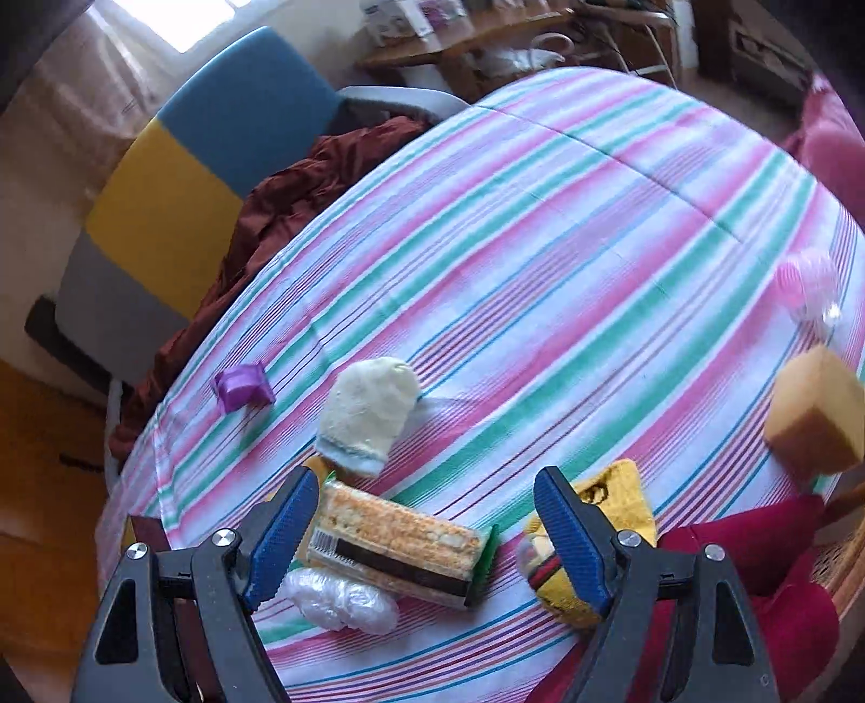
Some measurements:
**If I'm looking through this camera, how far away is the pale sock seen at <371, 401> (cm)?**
19.8 centimeters

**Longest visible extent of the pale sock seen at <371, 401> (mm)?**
74 millimeters

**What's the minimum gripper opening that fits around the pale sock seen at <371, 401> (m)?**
0.052 meters

